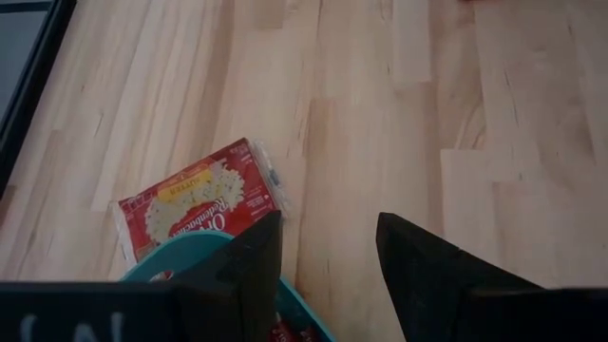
[request] quick check: the nearby bag located at column 198, row 203 left or right of the tool tip
[reply] left
[request] find the forward offset of the nearby bag located at column 198, row 203 from the fingertips along the approach axis
I need it in metres. Digits only.
[reply] 0.190
